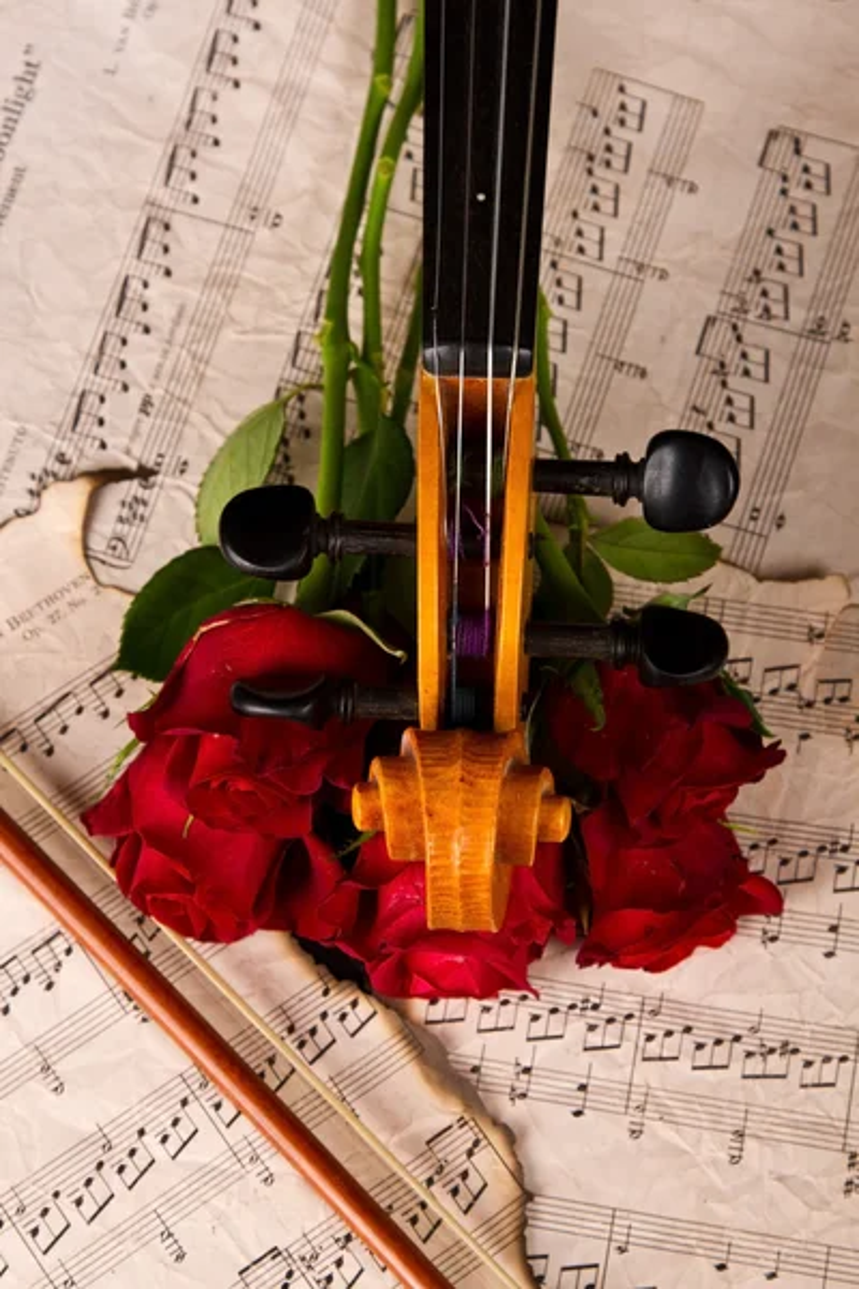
The real width of the black tuning peg at [658, 480] is roughly 0.8 inches.
Of the black tuning peg at [658, 480] and the green leaf at [374, 484], the camera is farther from the green leaf.
